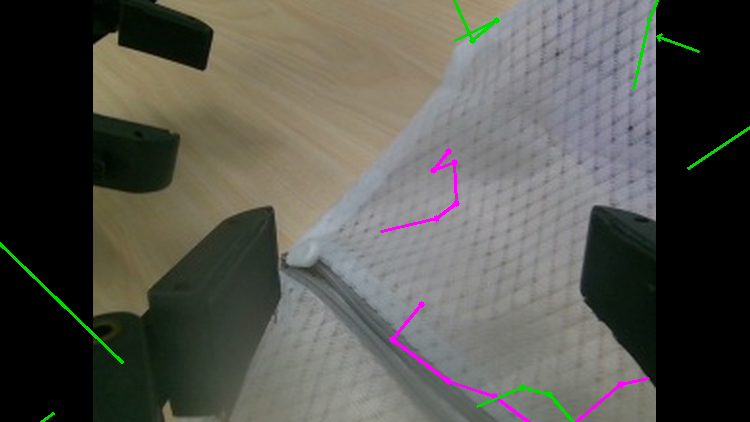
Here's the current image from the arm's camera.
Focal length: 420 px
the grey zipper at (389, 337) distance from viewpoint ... 16.2 cm.
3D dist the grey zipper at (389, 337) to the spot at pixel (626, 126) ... 12.5 cm.
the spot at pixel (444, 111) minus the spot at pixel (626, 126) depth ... 2.4 cm.
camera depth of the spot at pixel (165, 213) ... 22.5 cm.
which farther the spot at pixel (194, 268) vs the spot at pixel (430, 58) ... The spot at pixel (430, 58).
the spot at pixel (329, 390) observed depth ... 15.9 cm.
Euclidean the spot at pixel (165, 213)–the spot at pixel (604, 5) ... 22.8 cm.
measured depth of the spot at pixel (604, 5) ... 16.3 cm.
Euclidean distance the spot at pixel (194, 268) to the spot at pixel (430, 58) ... 19.8 cm.
